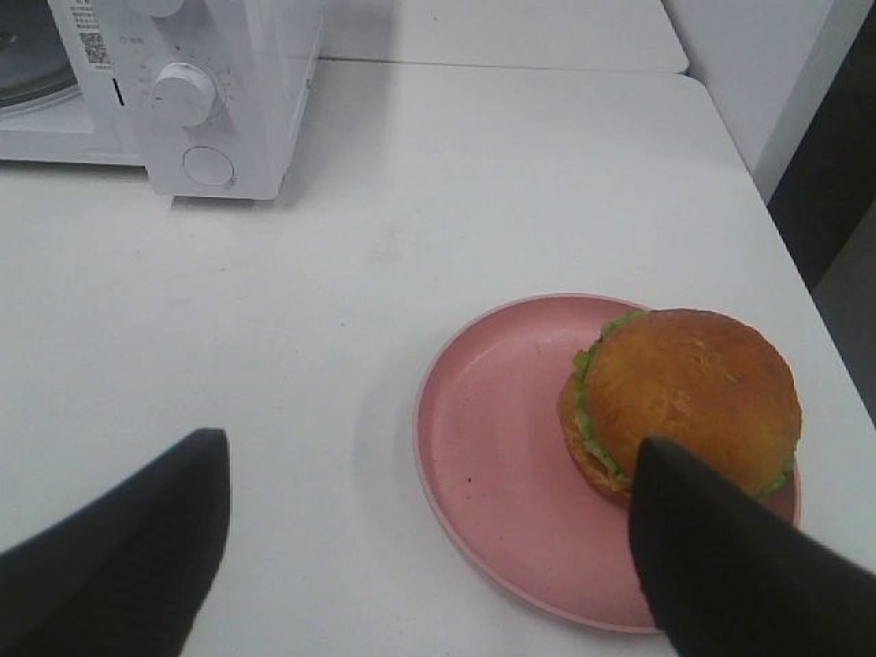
[request] What's the forward offset of the burger from the fingertips along the tool axis?
1: 1493 mm 2: 727 mm 3: 354 mm 4: 172 mm
[reply] 4
[request] Gripper needs to go left or right to reach the burger?
1: right 2: left
[reply] 1
